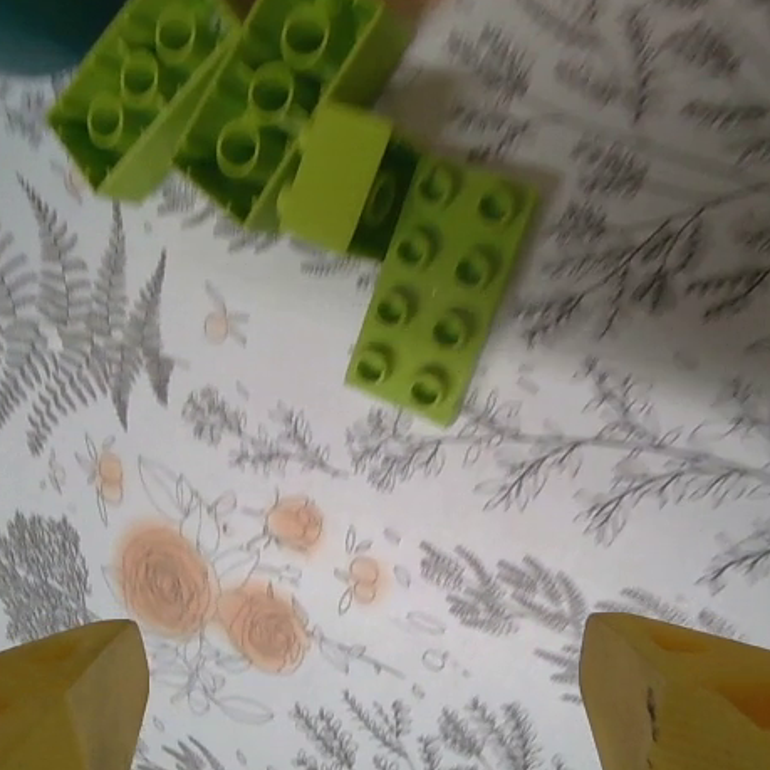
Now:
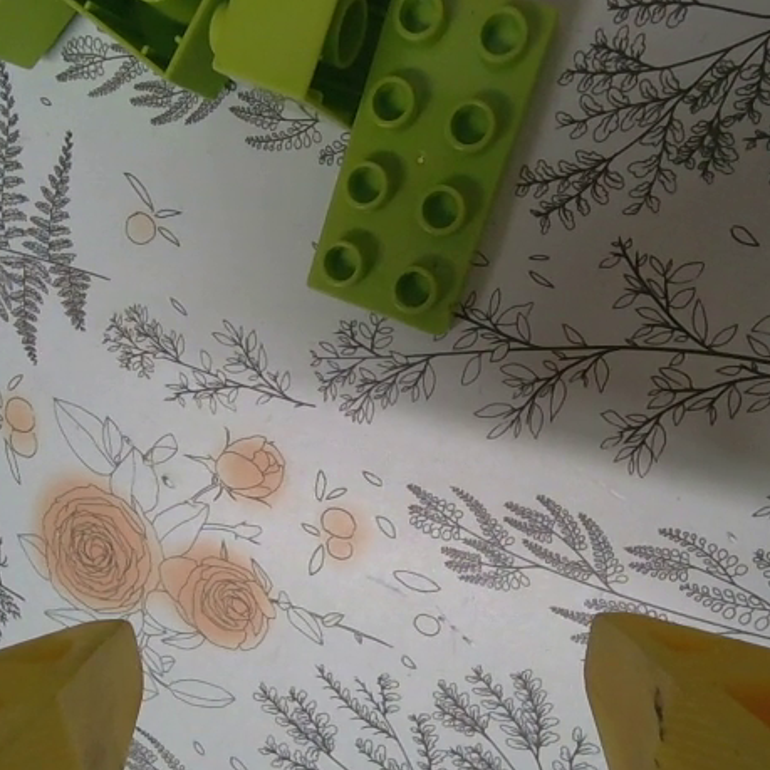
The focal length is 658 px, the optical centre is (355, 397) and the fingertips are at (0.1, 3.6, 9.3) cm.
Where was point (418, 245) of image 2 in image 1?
[431, 356]
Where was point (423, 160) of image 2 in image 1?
[435, 293]
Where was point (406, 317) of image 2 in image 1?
[421, 411]
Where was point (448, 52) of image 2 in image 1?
[455, 215]
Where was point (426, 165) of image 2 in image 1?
[438, 297]
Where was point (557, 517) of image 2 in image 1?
[540, 575]
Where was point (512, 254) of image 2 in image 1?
[504, 366]
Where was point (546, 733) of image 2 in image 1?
[530, 758]
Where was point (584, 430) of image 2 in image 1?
[561, 506]
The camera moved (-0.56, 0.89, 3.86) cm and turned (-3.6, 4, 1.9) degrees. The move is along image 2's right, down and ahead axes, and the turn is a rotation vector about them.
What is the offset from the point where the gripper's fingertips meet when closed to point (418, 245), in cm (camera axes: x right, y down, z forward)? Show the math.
Same point in image 1: (431, 356)
Lens distortion: small
Without the rotation = (431, 356) rotated by (3.6, -4, -1.9) degrees = (383, 313)
Shift in y = 313 - 245 = 68 px
Pixels from centre = 313 - 397 = -84 px
Depth = (focal length * move down - pixels from centre * move ahead) / shift = (658 * 0.89 - (-84) * 3.86) / 68 = (585.62 - (-324.24)) / 68 = 909.86 / 68 = 13.4 cm
Right of the camera = (x - centre x) * depth / focal length = (418 - 355) * 13.4 / 658 = 1.3 cm
Down from the camera = (y - centre y) * depth / focal length = (245 - 397) * 13.4 / 658 = -3.1 cm
From the fingertips = (right, down, depth) - fingertips = (1.3, -3.1, 13.4) - (0.1, 3.6, 9.3) = (1.2, -6.7, 4.1) cm
Between the fingers? no
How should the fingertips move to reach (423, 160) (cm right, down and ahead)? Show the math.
Same point in image 1: (435, 293)
Lens distortion: small
Without the rotation = (435, 293) rotated by (3.6, -4, -1.9) degrees = (385, 249)
Shift in y = 249 - 160 = 89 px
Pixels from centre = 249 - 397 = -148 px
Depth = (focal length * move down - pixels from centre * move ahead) / shift = (658 * 0.89 - (-148) * 3.86) / 89 = (585.62 - (-571.28)) / 89 = 1156.9 / 89 = 13.0 cm
Right of the camera = (x - centre x) * depth / focal length = (423 - 355) * 13.0 / 658 = 1.3 cm
Down from the camera = (y - centre y) * depth / focal length = (160 - 397) * 13.0 / 658 = -4.7 cm
From the fingertips = (right, down, depth) - fingertips = (1.3, -4.7, 13.0) - (0.1, 3.6, 9.3) = (1.2, -8.3, 3.7) cm
Between the fingers? no
